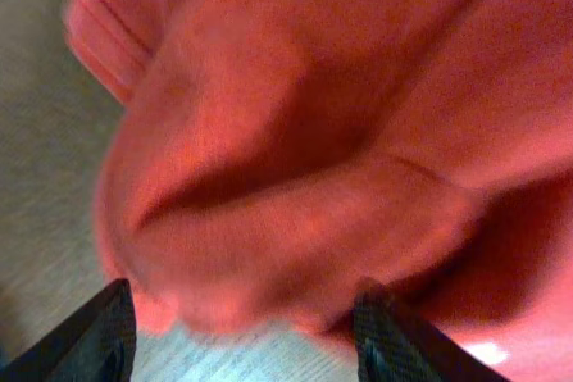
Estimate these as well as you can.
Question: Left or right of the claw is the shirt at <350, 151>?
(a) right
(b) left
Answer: (a)

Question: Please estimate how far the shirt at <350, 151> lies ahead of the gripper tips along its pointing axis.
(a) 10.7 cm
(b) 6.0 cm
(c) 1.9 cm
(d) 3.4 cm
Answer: (b)

